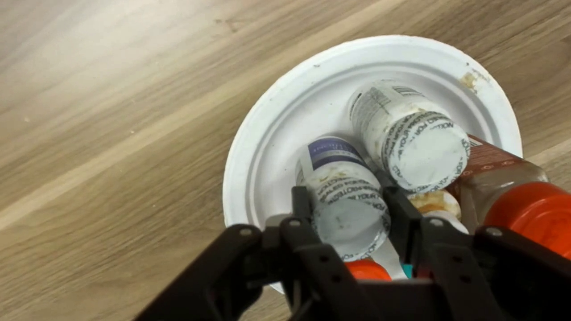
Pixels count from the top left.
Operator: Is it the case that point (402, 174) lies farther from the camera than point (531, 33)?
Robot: No
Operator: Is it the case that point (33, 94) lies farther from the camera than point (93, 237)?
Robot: No
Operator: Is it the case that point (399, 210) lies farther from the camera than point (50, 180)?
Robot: No
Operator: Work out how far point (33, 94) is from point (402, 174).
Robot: ~24.0 cm
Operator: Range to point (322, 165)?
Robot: ~17.6 cm
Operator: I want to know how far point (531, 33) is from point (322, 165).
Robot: ~17.9 cm
